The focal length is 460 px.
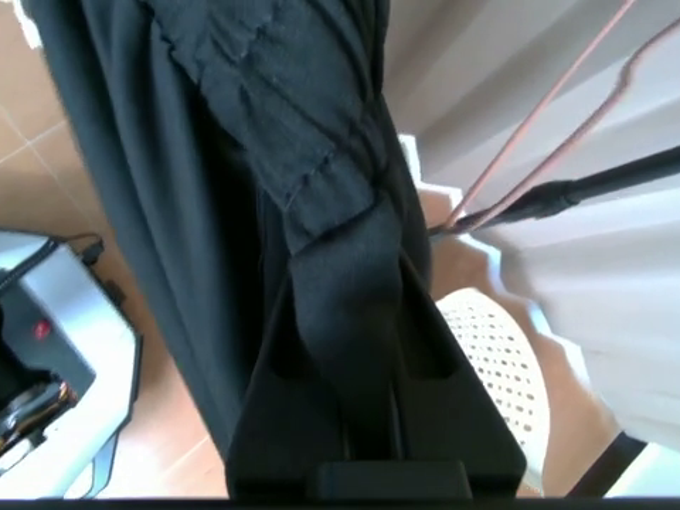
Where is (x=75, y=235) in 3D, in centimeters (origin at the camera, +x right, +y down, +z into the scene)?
(-64.0, -4.6, 105.7)

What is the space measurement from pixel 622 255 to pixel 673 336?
0.741 ft

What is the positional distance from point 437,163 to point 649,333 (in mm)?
658

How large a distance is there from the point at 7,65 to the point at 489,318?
4.211ft

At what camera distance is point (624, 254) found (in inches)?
39.42

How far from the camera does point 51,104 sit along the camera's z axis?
1061 millimetres

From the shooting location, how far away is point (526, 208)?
0.500 m

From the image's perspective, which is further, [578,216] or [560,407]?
[560,407]

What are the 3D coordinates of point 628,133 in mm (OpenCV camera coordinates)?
(505, -213, 826)

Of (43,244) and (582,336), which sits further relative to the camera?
(582,336)

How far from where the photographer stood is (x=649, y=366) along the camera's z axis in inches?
45.84

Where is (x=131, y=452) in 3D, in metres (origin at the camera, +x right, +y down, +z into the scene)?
(-0.517, 0.489, 1.084)

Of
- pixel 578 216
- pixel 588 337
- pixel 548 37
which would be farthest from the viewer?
pixel 588 337

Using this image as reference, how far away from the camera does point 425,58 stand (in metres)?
1.053

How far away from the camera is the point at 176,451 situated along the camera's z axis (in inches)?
43.70

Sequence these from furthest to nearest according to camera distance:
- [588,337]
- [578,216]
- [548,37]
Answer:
1. [588,337]
2. [578,216]
3. [548,37]

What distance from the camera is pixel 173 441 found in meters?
1.109

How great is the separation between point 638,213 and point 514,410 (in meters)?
0.504

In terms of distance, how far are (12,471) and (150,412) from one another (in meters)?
0.365

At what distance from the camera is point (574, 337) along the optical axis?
1.338m

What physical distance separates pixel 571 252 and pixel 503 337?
0.266 m

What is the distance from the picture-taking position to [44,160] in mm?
1043

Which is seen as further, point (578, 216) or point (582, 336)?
point (582, 336)
